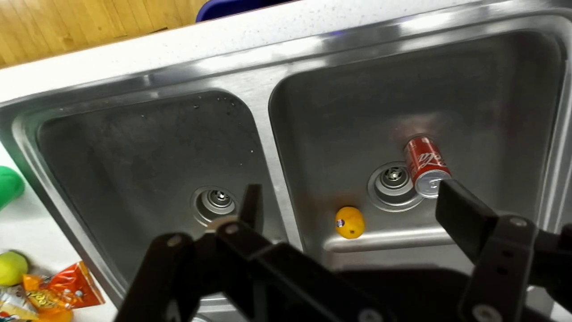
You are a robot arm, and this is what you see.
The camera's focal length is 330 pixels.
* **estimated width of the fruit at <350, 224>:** 2.2 inches.
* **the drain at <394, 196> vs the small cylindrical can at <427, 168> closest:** The small cylindrical can.
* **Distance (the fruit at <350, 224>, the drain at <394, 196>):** 4.7 inches.
